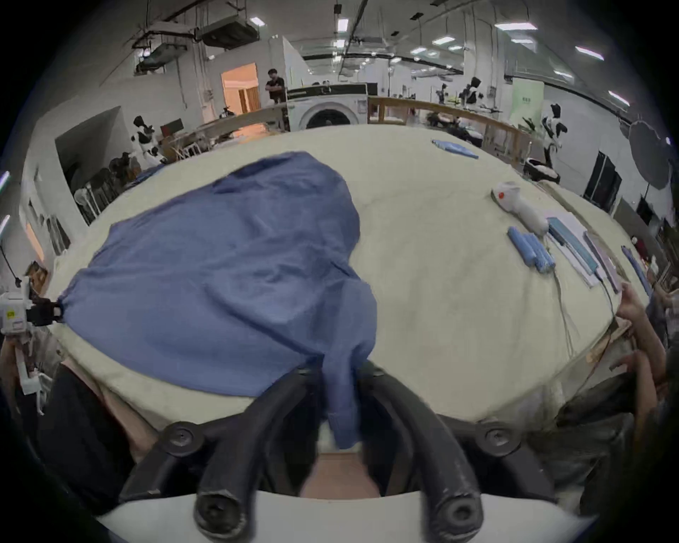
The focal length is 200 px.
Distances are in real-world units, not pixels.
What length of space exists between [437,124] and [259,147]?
20.788 ft

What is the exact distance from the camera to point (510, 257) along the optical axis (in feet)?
0.601

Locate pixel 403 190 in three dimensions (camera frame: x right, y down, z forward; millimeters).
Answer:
(100, -128, 289)

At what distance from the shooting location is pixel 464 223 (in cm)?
22.7

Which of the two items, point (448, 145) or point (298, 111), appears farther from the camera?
point (298, 111)

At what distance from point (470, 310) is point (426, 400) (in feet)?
0.280

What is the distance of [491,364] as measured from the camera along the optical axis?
0.378 ft

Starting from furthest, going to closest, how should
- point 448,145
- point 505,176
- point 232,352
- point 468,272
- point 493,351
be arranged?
point 448,145, point 505,176, point 468,272, point 493,351, point 232,352

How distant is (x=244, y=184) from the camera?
0.976ft

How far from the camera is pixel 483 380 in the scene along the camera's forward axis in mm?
109

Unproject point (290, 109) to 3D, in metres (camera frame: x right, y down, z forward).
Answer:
(-0.351, -1.175, 1.116)

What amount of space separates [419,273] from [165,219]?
1.140 ft

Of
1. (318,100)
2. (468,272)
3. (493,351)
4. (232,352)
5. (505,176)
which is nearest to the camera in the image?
(232,352)

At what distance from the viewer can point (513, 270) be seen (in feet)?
0.560

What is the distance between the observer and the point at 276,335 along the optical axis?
0.339ft

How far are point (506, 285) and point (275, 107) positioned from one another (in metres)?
1.738

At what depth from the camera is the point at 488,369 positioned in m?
0.113

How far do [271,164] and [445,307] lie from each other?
1.209ft

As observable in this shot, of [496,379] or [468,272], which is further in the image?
[468,272]

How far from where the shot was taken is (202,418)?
98 mm

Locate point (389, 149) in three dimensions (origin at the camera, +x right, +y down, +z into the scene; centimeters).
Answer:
(13.9, -33.7, 47.6)

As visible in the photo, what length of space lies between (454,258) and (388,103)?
157.3 cm
